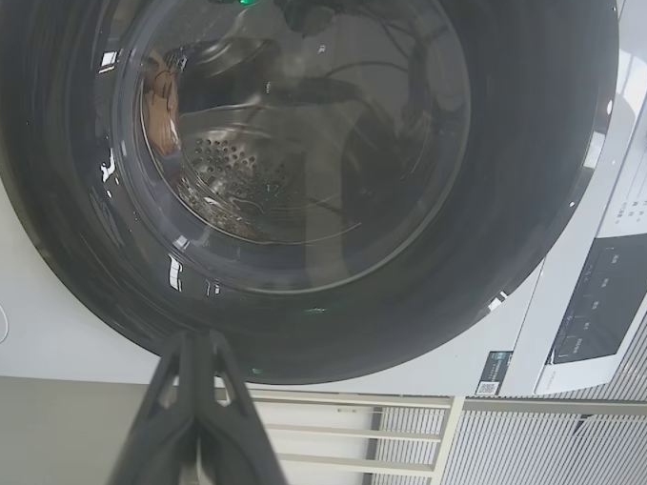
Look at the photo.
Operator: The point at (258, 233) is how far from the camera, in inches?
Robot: 17.6 in
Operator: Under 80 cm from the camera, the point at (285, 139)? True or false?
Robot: true
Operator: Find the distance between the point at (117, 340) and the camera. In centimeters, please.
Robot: 47.7 cm
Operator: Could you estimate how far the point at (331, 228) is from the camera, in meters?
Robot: 0.443 m
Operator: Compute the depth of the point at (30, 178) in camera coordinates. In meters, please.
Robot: 0.340 m
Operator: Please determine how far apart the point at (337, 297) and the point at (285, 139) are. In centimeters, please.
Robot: 15.3 cm
